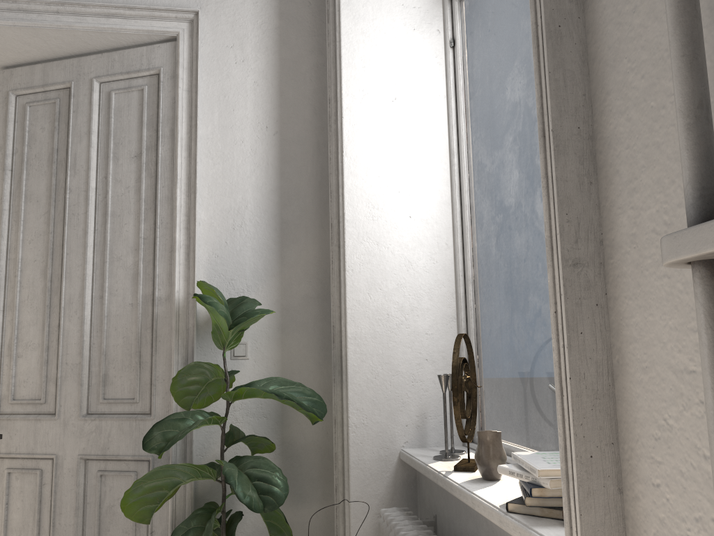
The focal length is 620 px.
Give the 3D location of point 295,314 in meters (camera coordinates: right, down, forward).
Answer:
(-0.28, 0.19, 2.80)

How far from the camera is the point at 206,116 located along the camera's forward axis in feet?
9.41

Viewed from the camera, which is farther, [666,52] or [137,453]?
[137,453]

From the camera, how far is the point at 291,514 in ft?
8.77

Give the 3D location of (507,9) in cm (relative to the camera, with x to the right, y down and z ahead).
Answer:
(52, -91, 214)

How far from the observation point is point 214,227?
2.80 m

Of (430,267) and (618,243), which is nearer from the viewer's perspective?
(618,243)

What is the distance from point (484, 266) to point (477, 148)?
18.6 inches

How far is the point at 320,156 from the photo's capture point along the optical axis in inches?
115

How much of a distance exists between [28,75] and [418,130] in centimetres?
201

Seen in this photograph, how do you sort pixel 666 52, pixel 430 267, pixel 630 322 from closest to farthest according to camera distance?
pixel 666 52 < pixel 630 322 < pixel 430 267

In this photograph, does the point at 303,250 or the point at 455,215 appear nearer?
the point at 455,215

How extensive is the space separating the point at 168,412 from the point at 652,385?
2447 millimetres

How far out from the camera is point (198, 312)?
8.98ft

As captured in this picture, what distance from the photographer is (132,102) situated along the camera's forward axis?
2.96m

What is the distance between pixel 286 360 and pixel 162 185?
38.6 inches

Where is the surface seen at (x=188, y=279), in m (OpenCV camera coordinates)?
(-0.75, 0.03, 2.74)

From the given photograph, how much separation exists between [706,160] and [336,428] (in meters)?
2.22

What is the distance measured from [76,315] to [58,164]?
76 centimetres

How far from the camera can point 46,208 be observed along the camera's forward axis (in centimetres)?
300

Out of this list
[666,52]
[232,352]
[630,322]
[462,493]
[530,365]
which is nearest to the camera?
[666,52]

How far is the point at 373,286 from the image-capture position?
250 cm

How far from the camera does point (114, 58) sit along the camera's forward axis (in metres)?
2.99
